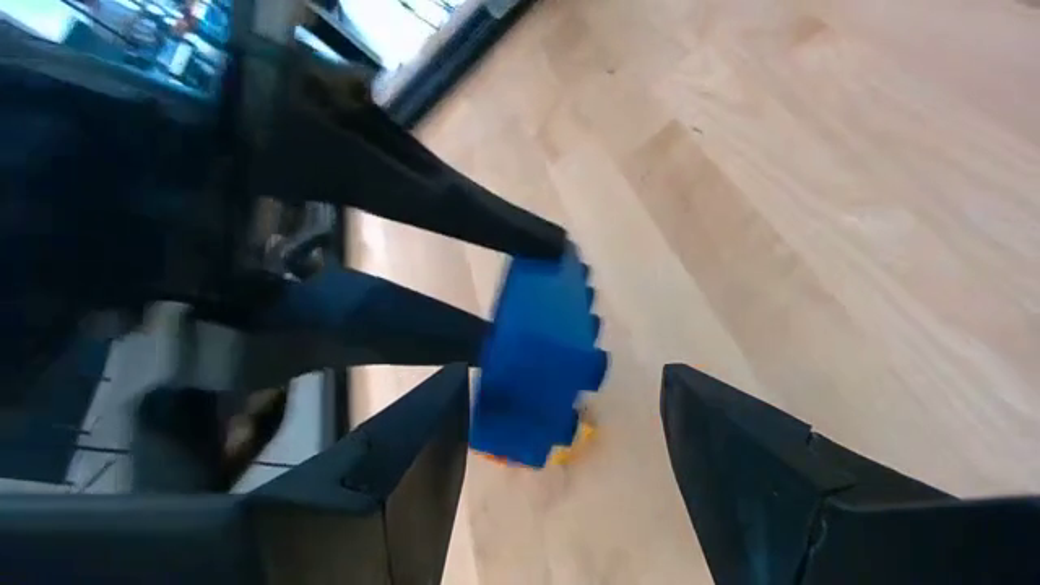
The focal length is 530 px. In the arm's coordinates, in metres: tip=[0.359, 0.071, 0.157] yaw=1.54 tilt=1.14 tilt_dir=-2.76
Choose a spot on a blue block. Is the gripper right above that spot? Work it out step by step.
Blue block: pixel (543, 359)
Where the gripper would land: (573, 389)
Gap right in the picture ≈ 0.001 m
Gap up in the picture ≈ 0.002 m
Picture right, in the arm's axes = (cos(yaw), sin(yaw)) = (cos(1.54), sin(1.54)) = (0.031, 1.000)
Picture up, in the arm's axes = (-sin(yaw), cos(yaw)) = (-1.000, 0.031)
Move = gap right × picture right + gap up × picture up = 0.001 × (0.031, 1.000) + 0.002 × (-1.000, 0.031) = (-0.002, 0.001) m
Target = tip + move = (0.359, 0.071) + (-0.002, 0.001) = (0.357, 0.072) m
Length of the move = √((-0.002)² + 0.001²) = 0.002 m
Lined up (within 0.02 m)? 0.002 < 0.02, so yes
